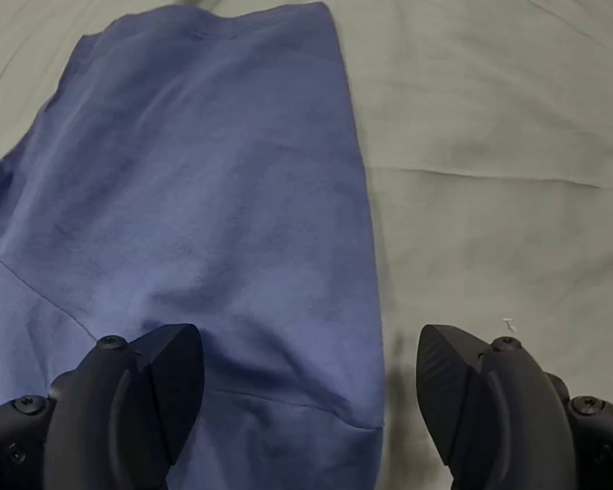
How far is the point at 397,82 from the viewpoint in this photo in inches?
5.77

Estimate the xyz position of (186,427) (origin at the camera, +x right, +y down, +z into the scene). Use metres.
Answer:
(-0.038, 0.061, 0.096)

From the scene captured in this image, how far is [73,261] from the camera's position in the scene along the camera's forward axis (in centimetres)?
12.5

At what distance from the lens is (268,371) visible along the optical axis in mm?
112

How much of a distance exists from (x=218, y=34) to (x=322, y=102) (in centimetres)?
7.8

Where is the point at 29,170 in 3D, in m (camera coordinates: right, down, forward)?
(-0.148, -0.033, 0.135)

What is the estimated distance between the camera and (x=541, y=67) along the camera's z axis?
15.2 cm

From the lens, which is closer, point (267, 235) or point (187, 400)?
point (187, 400)

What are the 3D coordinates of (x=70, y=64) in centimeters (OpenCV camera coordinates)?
(-14.8, -10.4, 15.1)

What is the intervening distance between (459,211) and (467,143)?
0.117ft

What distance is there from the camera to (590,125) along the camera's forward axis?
14.0 cm

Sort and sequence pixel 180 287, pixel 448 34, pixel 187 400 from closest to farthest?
pixel 187 400
pixel 180 287
pixel 448 34

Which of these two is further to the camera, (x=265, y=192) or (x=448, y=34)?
(x=448, y=34)

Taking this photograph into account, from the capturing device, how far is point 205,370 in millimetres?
115

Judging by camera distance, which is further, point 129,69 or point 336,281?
point 129,69

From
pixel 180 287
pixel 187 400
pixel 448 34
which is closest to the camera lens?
pixel 187 400

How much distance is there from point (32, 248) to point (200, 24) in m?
0.149

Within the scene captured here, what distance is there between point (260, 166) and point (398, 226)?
0.199ft

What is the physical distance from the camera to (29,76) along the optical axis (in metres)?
0.157

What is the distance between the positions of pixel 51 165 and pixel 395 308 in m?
0.165

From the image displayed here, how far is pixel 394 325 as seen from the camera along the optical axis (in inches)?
4.59

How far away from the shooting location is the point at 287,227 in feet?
0.414

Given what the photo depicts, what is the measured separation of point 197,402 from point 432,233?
10.7 cm
